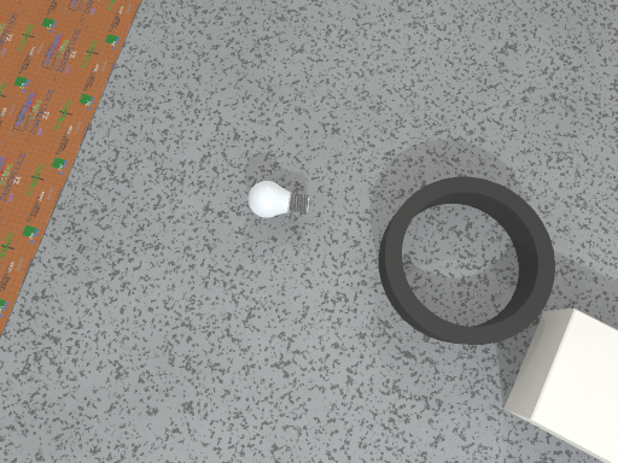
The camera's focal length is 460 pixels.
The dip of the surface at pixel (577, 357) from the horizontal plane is 0 degrees.
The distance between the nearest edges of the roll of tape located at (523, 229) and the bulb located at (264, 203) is 0.047 metres.
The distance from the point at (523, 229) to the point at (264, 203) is 0.150 metres.
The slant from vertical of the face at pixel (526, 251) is 0 degrees.
